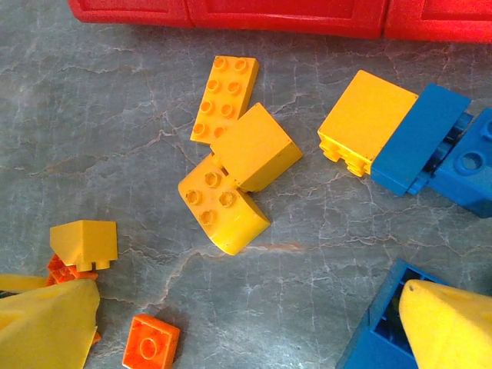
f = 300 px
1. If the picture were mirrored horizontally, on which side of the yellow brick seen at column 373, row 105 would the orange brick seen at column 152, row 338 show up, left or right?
right
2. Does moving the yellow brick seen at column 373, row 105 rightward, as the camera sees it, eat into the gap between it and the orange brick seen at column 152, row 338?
no
